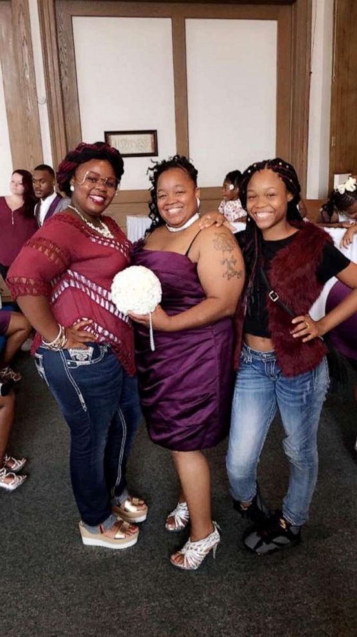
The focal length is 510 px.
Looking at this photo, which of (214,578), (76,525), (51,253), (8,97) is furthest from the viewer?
(8,97)

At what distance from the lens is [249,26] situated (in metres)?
5.55

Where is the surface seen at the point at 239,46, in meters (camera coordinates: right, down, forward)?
(0.67, -2.99, 5.58)

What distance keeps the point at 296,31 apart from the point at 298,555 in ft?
17.8

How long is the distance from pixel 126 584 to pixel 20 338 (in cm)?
185

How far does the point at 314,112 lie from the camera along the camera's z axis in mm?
5777

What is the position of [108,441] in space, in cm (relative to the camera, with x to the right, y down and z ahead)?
(-29, 52, 213)

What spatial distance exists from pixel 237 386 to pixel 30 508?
1.27 metres

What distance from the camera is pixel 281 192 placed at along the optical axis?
65.8 inches

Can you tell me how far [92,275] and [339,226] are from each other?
7.85 ft

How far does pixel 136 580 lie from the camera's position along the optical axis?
1.91 metres

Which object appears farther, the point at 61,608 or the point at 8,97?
the point at 8,97

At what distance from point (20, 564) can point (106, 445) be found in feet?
1.85

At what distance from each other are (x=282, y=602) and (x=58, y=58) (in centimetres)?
518

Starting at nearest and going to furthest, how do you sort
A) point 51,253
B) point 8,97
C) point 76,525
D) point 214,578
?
1. point 51,253
2. point 214,578
3. point 76,525
4. point 8,97

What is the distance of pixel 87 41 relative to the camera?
5.27 meters

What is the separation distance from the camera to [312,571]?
1.92 meters

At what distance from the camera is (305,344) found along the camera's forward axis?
1725 millimetres

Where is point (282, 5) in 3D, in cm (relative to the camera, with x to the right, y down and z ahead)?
(113, -341, 554)

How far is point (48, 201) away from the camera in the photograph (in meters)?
4.37

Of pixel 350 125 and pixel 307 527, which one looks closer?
pixel 307 527

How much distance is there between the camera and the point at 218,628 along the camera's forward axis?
1.69 meters

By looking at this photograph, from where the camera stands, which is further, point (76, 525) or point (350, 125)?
point (350, 125)
